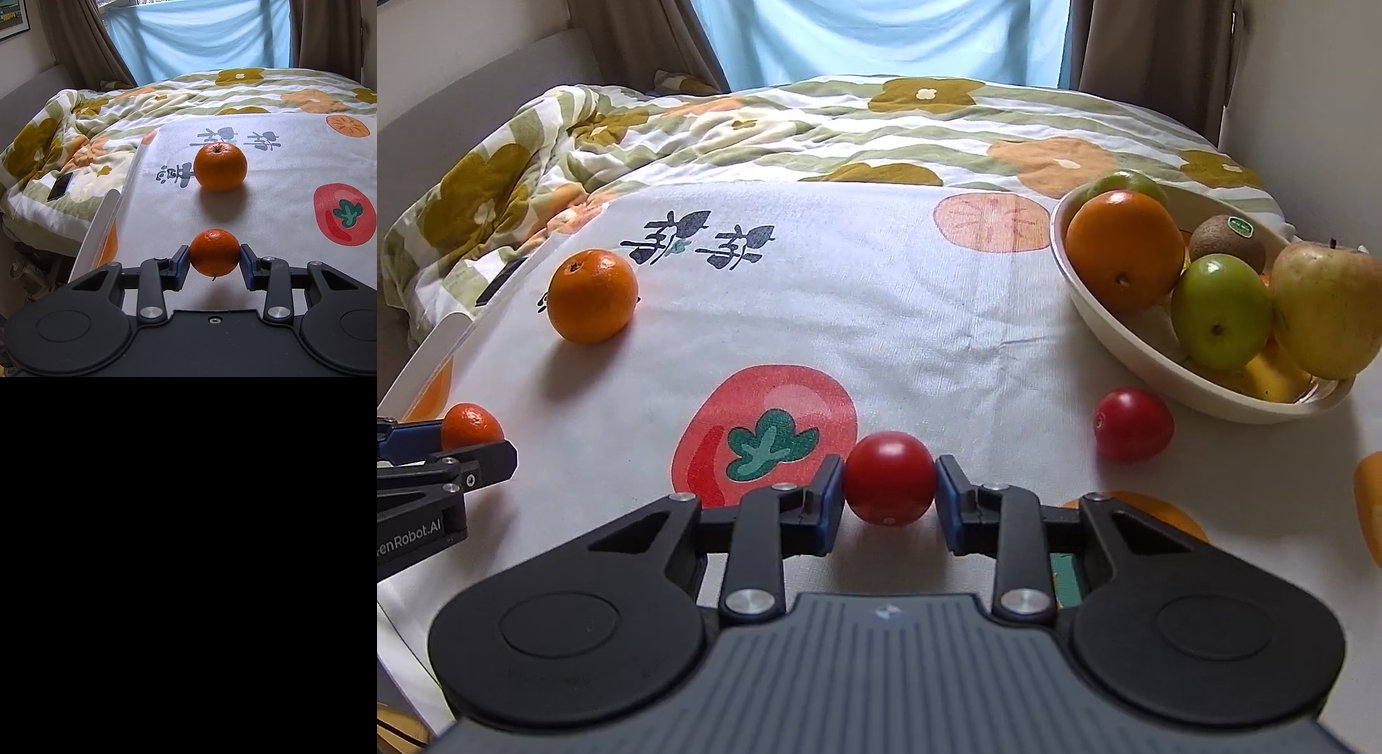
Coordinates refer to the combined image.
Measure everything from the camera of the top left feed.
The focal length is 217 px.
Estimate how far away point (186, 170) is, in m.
0.28
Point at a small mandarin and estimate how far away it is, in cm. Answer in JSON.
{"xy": [215, 253], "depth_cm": 13.2}
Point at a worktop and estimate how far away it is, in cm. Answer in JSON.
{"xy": [292, 163], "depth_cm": 26.1}
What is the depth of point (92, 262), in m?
0.17
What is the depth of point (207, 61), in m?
1.33
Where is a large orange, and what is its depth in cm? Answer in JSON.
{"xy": [220, 167], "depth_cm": 21.7}
